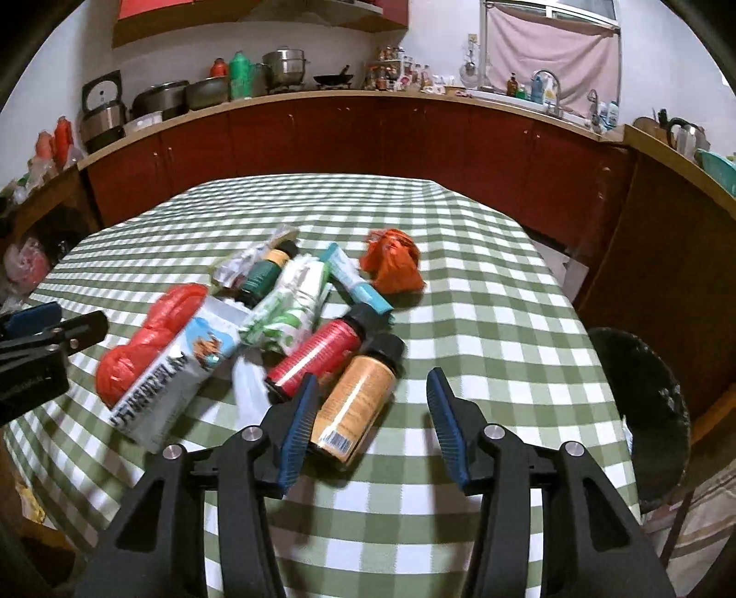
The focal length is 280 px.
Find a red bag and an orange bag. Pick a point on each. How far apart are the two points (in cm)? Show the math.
Red bag: at (164, 312), depth ≈ 13.8 cm
Orange bag: at (392, 258), depth ≈ 17.6 cm
Offset in the image plane ≈ 14.2 cm
Depth offset = 17.6 - 13.8 = 3.8 cm
Straight-line distance = sqrt(offset in the image plane^2 + depth offset^2) = sqrt(14.2^2 + 3.8^2) = 14.7 cm
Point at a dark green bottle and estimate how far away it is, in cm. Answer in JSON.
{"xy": [261, 279], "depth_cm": 18.1}
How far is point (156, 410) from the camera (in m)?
0.105
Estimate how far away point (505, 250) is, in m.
0.245
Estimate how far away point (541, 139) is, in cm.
112.0
